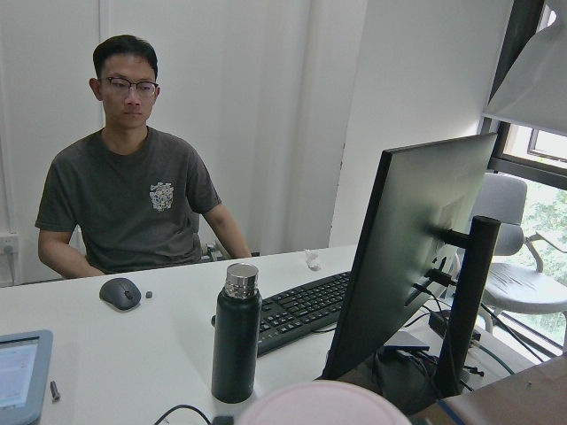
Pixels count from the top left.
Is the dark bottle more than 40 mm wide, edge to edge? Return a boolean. True
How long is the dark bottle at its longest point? ~231 mm
